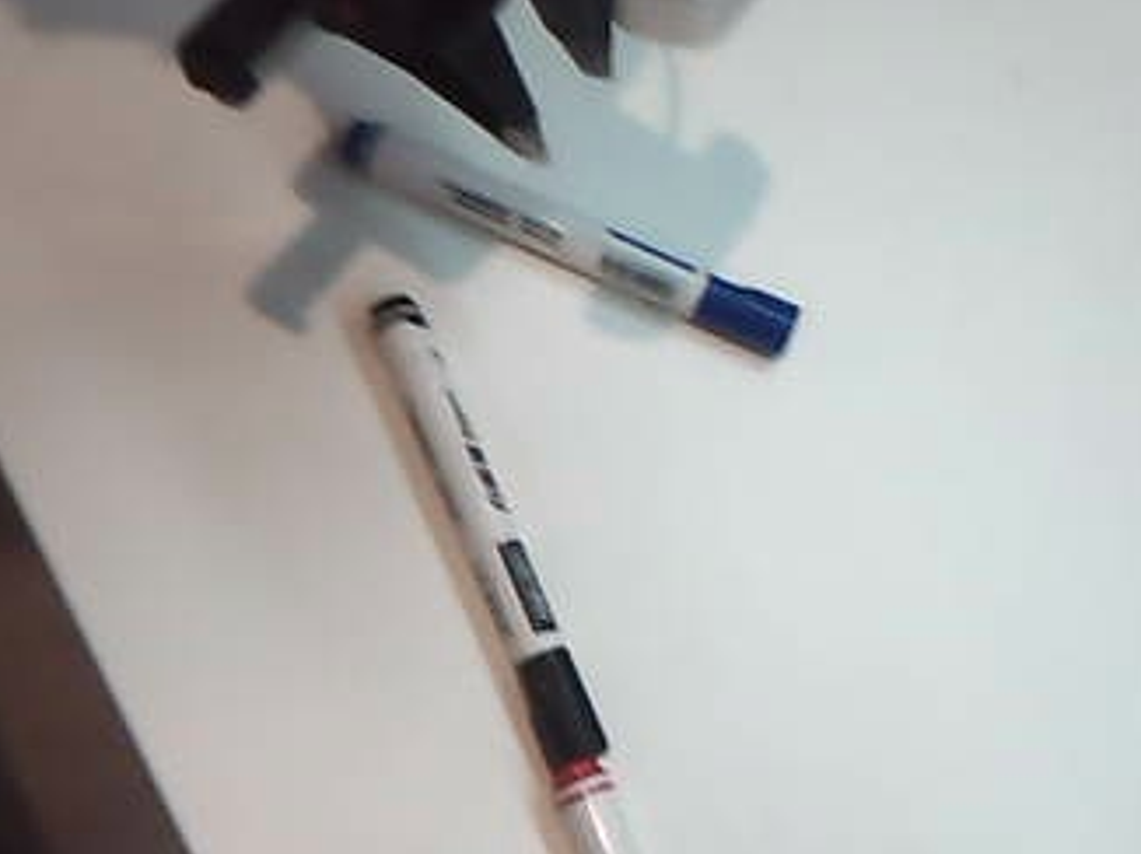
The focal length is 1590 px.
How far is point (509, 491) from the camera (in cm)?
45.4
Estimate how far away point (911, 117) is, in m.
0.542
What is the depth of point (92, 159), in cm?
45.5
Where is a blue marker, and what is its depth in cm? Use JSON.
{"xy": [414, 173], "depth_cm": 47.2}
